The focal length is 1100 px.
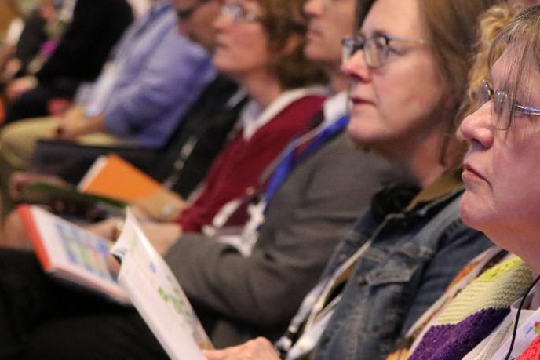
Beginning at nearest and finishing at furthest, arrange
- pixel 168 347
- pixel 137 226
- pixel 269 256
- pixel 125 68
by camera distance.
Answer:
pixel 168 347, pixel 137 226, pixel 269 256, pixel 125 68

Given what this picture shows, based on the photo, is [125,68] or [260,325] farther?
[125,68]

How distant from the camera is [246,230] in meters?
2.67

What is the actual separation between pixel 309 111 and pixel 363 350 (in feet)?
4.03

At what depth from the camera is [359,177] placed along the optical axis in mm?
2256

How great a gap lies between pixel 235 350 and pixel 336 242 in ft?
1.93

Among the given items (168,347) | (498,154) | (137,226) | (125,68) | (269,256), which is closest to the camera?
(498,154)

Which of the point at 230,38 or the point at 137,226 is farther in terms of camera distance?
the point at 230,38

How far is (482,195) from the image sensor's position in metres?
1.25

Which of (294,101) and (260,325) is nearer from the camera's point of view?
(260,325)

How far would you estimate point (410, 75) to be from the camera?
6.43ft

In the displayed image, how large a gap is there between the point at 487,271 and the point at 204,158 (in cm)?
221

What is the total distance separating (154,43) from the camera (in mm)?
4899

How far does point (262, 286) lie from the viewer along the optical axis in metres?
2.27

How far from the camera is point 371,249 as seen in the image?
1.86 metres

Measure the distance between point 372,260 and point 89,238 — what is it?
1.06 m

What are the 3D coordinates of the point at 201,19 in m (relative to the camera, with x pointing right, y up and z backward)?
(-0.24, 0.57, -3.94)

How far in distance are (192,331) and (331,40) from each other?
1012 millimetres

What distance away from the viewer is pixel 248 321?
2.35m

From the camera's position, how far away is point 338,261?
2.00 meters

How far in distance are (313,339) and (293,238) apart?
1.17 ft

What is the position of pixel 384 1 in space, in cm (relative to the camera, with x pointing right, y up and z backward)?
(21, 33, -204)

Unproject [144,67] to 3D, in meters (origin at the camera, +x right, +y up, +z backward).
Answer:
(-0.56, 0.50, -4.92)
